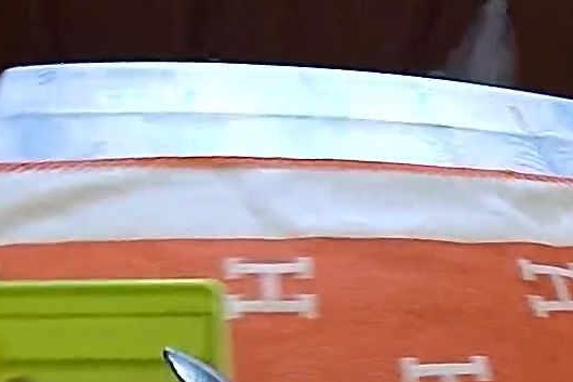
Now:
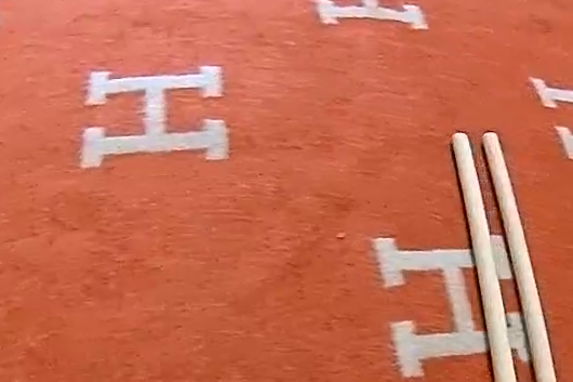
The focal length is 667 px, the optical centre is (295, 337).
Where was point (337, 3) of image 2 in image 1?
[543, 298]
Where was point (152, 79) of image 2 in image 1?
[443, 366]
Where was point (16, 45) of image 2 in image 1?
[337, 327]
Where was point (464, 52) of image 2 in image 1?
out of view
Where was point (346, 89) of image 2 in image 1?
[560, 372]
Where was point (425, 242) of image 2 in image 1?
out of view
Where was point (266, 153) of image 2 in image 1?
out of view
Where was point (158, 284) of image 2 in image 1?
out of view
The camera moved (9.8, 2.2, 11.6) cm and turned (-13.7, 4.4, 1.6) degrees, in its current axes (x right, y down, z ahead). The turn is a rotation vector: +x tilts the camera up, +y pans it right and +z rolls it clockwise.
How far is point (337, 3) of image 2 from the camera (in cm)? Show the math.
In image 1: (543, 298)
Lens distortion: too large to triangulate
Estimated depth ≈ 25.0 cm
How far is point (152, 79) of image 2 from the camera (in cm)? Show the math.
In image 1: (443, 366)
Lens distortion: too large to triangulate
Estimated depth ≈ 21.3 cm
